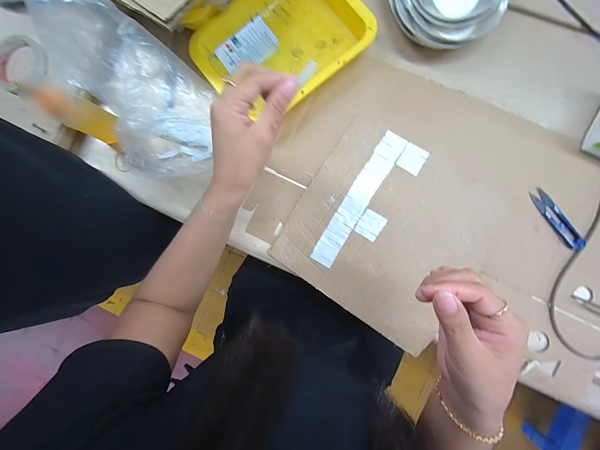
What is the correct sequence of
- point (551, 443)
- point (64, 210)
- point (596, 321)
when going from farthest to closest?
point (551, 443) → point (596, 321) → point (64, 210)

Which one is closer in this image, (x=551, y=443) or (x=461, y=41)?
(x=461, y=41)

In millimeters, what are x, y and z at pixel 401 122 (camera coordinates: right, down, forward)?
(163, -164, 405)

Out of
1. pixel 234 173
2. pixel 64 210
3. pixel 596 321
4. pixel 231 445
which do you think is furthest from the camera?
pixel 596 321

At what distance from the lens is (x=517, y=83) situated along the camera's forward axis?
394 millimetres

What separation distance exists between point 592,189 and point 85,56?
0.782 metres

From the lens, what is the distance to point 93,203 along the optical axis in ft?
1.236

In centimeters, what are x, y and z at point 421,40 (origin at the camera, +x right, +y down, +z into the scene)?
(18.6, -28.1, 38.8)

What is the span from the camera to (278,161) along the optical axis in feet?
1.386

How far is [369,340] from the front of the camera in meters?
0.496

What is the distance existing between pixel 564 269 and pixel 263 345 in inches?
17.65

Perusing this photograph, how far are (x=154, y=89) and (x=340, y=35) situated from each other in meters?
0.308

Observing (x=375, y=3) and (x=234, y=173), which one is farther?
(x=375, y=3)

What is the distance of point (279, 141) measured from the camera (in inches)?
16.73

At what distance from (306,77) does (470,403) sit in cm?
30.9

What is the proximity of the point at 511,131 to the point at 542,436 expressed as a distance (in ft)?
4.012

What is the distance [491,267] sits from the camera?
1.273 ft

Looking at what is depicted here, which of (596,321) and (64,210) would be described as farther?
(596,321)

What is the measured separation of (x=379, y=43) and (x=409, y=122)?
13.9 centimetres

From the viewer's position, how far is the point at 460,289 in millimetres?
196

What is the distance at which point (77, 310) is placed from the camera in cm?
44.2

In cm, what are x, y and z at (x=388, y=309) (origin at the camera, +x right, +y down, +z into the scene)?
(13.8, 13.1, 39.6)

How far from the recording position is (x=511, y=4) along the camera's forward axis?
383 millimetres
